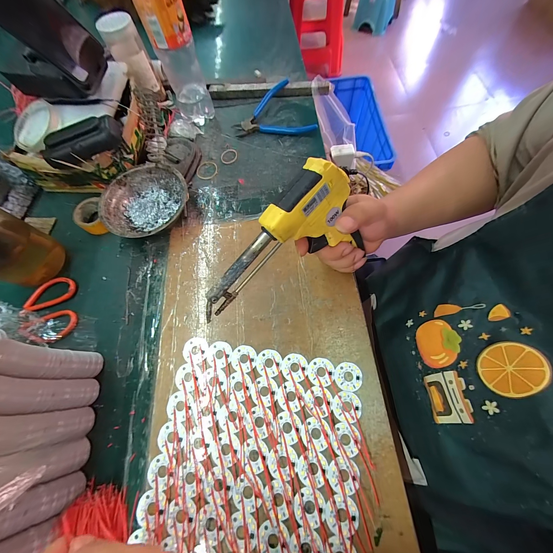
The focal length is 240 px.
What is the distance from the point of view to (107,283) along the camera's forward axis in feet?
1.117

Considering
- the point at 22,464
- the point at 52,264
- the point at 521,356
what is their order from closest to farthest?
the point at 521,356 → the point at 22,464 → the point at 52,264

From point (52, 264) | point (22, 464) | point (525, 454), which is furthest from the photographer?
point (52, 264)

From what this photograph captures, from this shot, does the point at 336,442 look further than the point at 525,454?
Yes

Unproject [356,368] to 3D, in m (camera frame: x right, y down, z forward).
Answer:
(0.093, 0.107, 0.271)

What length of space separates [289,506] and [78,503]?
8.28 inches

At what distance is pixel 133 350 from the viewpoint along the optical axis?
0.300 m

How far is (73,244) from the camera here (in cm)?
37.0

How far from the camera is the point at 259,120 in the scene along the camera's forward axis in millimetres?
440

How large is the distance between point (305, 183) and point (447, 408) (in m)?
0.248

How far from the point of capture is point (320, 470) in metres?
0.239

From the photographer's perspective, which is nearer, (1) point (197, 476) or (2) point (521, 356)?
(2) point (521, 356)

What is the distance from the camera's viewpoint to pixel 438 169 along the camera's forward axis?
33.4 centimetres

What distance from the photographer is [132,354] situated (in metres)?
0.299

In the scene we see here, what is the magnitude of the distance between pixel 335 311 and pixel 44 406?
326 millimetres

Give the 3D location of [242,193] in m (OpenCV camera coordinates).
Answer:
(-0.055, -0.137, 0.386)

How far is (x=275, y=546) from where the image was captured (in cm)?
21.9

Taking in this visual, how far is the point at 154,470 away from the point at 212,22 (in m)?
0.990

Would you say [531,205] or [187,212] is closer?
[531,205]

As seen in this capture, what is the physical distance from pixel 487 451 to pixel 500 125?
14.69 inches

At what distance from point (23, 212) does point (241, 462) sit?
1.675ft

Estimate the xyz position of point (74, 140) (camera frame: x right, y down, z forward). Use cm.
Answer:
(-27.9, -18.7, 32.4)

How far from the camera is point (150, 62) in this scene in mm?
439
